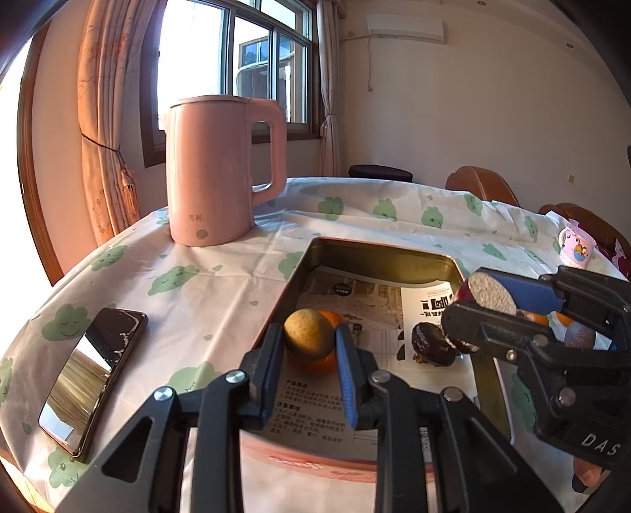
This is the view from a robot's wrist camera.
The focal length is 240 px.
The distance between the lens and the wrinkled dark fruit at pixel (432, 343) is 5.7 inches.
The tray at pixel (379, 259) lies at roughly 9.5 inches from the camera.
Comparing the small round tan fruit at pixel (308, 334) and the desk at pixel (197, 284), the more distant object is the desk.
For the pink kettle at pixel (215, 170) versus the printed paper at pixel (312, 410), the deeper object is the pink kettle.
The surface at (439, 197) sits 16.0 inches from the camera.
